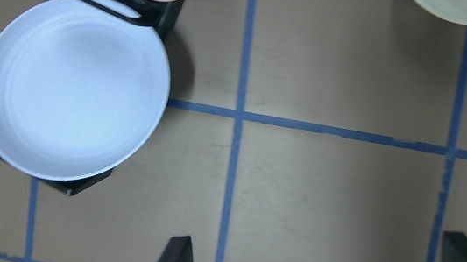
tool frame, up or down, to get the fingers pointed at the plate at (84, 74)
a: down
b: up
b
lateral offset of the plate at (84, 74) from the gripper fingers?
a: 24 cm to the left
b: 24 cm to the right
a
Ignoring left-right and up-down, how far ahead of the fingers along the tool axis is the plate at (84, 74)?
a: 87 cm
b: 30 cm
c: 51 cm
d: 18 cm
b
